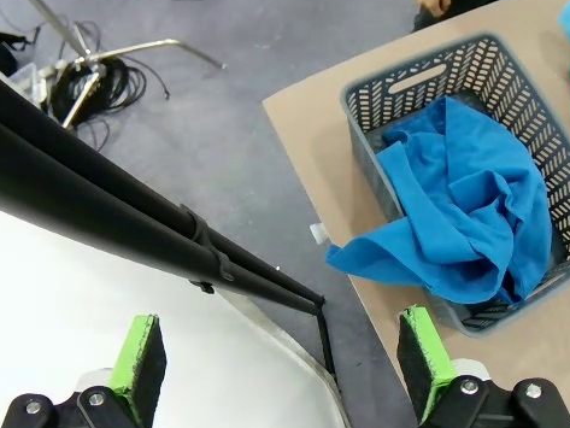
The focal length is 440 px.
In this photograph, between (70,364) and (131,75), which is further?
(131,75)

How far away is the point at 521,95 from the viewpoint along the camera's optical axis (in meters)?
0.465

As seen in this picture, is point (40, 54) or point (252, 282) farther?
point (40, 54)

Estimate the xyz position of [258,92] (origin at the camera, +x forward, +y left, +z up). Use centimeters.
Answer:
(163.8, 10.4, 46.7)

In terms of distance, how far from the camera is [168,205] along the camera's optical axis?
28.8 centimetres

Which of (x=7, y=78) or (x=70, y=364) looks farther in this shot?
(x=7, y=78)

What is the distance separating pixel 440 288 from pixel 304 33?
1.530m

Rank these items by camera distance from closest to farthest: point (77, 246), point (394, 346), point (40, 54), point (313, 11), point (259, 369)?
point (394, 346)
point (77, 246)
point (259, 369)
point (313, 11)
point (40, 54)

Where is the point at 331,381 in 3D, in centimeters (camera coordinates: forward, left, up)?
(128.8, -14.2, -52.1)

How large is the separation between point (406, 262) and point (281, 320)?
3.561 feet

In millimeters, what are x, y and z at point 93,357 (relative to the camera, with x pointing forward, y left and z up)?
(489, 238, -179)

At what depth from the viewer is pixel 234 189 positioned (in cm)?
154.9

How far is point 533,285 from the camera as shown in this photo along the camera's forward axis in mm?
414

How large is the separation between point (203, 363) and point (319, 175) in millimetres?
418

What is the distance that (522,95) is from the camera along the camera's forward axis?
18.19 inches

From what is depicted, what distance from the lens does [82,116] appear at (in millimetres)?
1733

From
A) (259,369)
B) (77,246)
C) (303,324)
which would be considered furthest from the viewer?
(303,324)

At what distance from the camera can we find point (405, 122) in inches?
21.76

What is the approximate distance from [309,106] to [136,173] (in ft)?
3.927

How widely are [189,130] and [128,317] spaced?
1.070m

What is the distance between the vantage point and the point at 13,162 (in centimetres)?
12.1

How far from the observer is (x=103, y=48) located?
183.7cm

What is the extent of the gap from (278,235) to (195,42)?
923 mm
